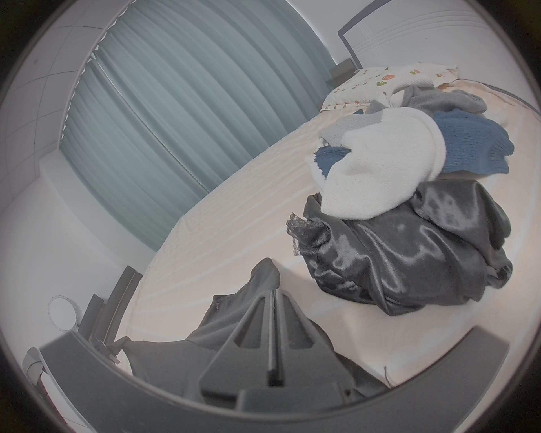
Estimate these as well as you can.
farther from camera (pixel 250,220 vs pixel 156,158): pixel 156,158
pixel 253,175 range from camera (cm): 66.5
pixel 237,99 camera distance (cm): 99.7
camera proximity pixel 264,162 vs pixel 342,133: pixel 342,133
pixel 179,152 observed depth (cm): 119.5
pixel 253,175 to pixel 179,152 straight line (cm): 104.5
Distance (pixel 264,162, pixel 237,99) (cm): 79.6
